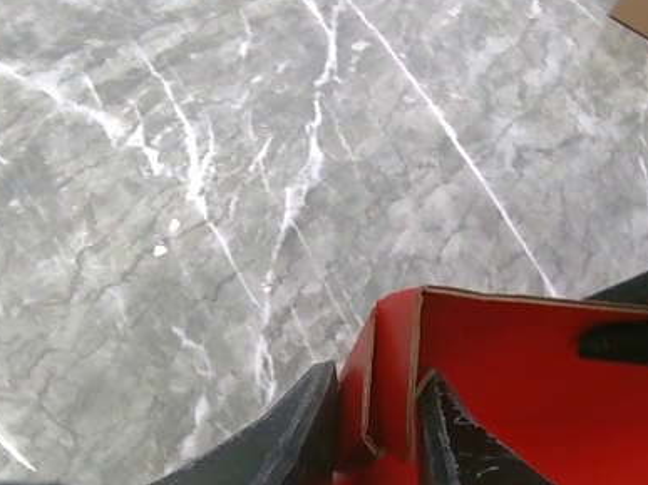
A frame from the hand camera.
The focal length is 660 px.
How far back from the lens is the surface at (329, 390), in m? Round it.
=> ~0.12 m
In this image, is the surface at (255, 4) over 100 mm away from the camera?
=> yes
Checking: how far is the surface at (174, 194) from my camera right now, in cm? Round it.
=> ~23 cm
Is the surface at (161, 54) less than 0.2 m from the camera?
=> no
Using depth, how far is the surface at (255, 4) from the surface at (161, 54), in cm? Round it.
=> ~5 cm
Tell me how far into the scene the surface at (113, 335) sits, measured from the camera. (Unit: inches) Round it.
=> ~8 in
